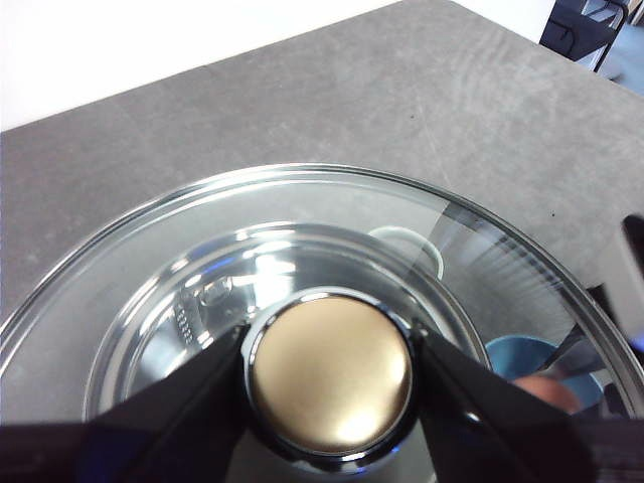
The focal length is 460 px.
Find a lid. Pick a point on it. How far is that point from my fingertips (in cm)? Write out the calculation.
Where the fingertips would meet: pixel (329, 334), depth ~ 13.3 cm
Lid: pixel (224, 251), depth ~ 18.5 cm
Forward = object depth - fingertip depth = 18.5 - 13.3 = 5.2 cm
Right of the fingertips ~ -4.2 cm
Down from the fingertips ~ -2.3 cm
Total distance = sqrt(forward**2 + right**2 + down**2) = sqrt(5.2**2 + (-4.2)**2 + (-2.3)**2) = 7.1 cm
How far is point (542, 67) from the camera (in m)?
0.800
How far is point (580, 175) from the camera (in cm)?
62.2
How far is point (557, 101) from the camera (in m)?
0.734
